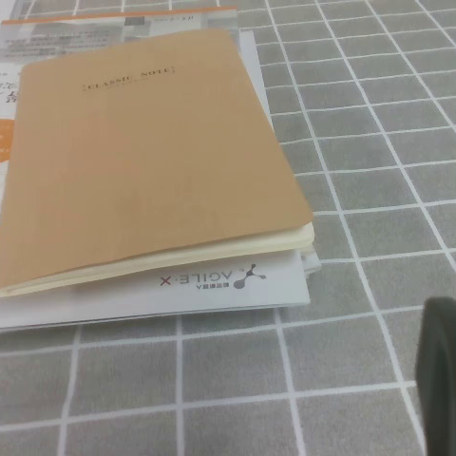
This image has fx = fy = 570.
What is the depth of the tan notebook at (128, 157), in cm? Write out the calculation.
True size ~ 13.7 cm
Edges: (7, 178), (272, 134)
Apparent size = sqrt((272 - 7)**2 + (178 - 134)**2) = 269 px
Distance = focal length * true size / apparent size = 570 * 13.7 / 269 = 29.0 cm
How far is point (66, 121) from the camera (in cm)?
32.5
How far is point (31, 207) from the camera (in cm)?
27.4
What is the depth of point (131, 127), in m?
0.31
